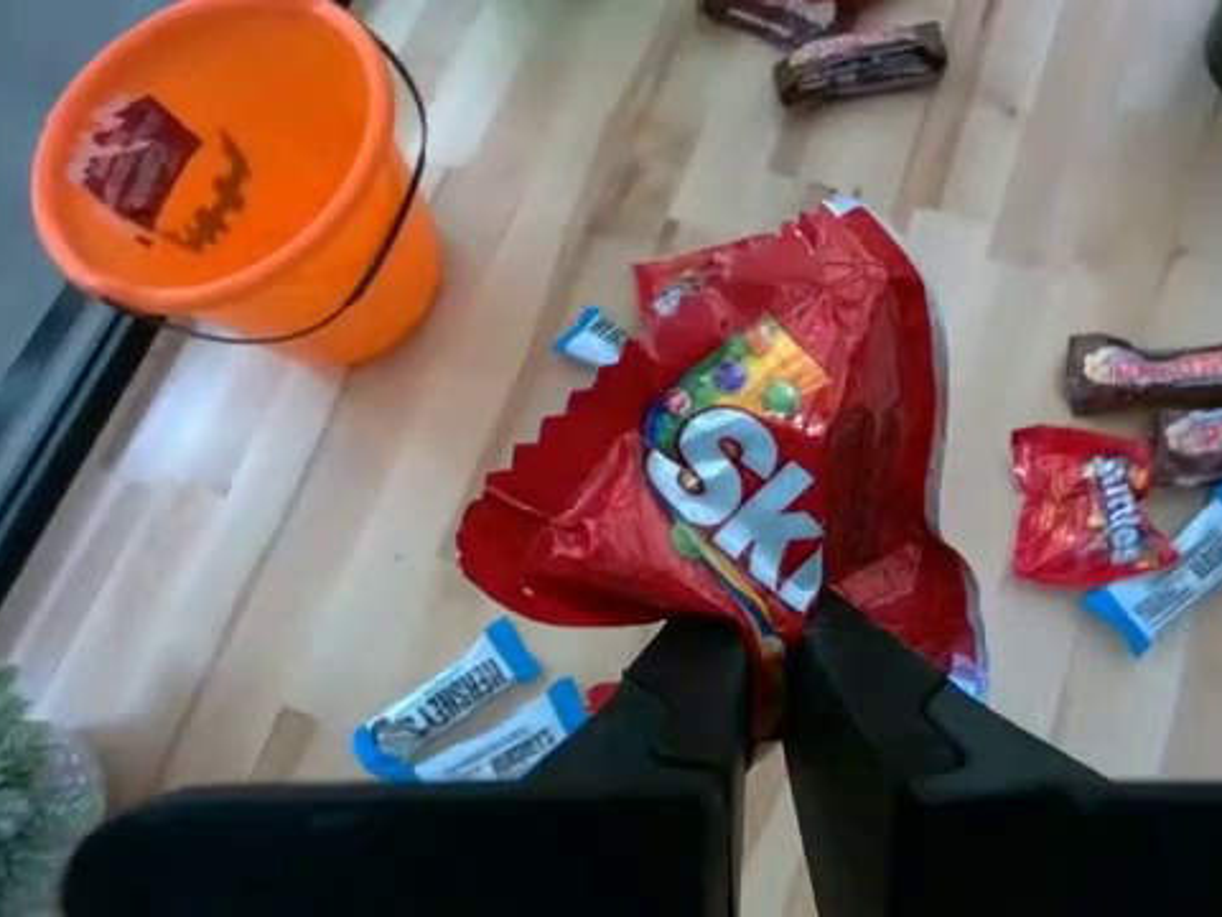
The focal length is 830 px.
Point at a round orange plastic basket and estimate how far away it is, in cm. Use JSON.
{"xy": [222, 166], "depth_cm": 44.1}
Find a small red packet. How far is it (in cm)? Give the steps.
Position in the image: (1083, 500)
Edges: (1091, 432), (1095, 588)
Apparent size = √((1095 - 1091)² + (588 - 432)²) = 156 px
Actual size ≈ 7.0 cm
Depth = focal length × actual size / apparent size = 830 × 7.0 / 156 = 37.2 cm
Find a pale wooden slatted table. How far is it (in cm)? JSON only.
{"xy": [1088, 207], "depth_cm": 44.1}
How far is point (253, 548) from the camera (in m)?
0.443
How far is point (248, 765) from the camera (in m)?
0.408
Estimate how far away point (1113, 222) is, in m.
0.436
